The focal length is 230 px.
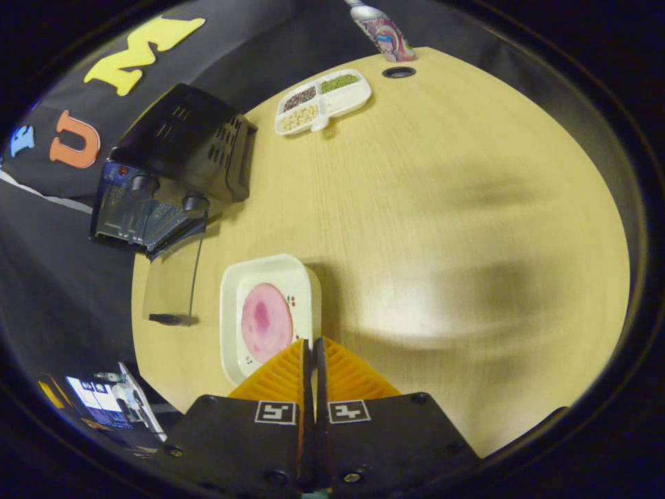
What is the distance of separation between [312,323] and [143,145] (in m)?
0.277

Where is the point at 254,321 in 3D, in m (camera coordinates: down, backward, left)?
(0.079, -0.195, 0.074)

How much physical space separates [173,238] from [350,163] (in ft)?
1.170

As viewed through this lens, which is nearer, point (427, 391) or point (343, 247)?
point (427, 391)

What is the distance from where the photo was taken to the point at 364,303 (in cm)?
18.4

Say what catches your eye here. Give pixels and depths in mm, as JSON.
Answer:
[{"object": "white plate", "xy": [232, 304], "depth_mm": 217}, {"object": "pale wood table", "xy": [433, 206], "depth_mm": 173}]

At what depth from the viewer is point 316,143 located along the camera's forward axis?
26.0 cm

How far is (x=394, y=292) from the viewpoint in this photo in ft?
0.569

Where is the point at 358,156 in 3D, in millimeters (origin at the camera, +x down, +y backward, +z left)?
(-115, -223, -30)

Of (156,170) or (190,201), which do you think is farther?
(190,201)

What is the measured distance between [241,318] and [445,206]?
22.9 cm

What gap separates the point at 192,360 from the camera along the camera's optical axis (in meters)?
0.300

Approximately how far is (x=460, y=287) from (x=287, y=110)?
0.374 metres

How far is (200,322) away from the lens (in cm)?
30.2

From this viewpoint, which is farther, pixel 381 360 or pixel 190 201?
pixel 190 201

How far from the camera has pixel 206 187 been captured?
0.235m

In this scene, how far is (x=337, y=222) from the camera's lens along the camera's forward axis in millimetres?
218

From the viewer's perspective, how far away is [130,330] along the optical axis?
72.3cm
